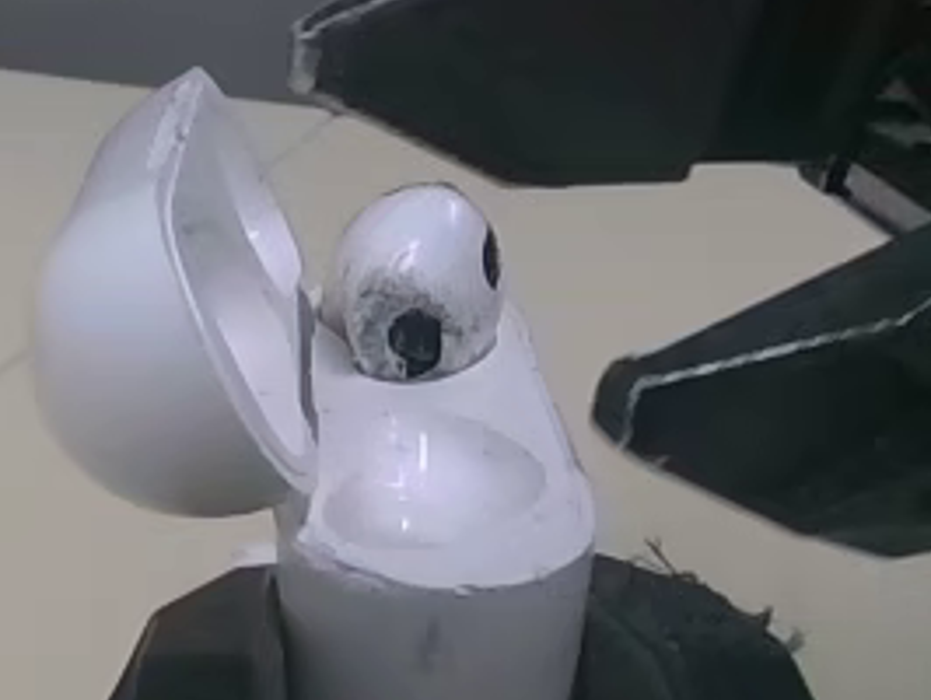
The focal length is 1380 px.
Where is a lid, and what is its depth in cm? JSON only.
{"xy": [169, 309], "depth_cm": 8.1}
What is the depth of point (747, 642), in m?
0.079
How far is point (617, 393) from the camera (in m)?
0.100
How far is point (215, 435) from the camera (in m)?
0.084
